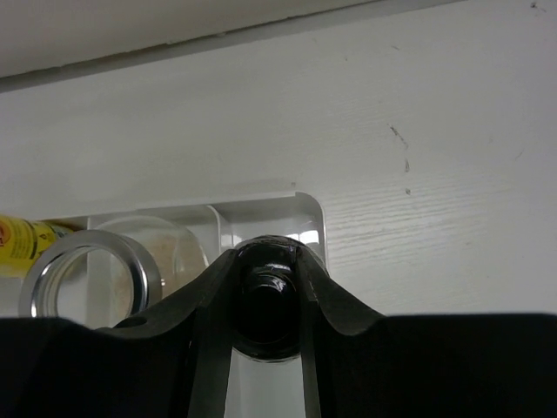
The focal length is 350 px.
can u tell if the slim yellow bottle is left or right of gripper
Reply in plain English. Left for the slim yellow bottle.
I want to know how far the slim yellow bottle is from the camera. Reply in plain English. I'd say 8.4 inches.
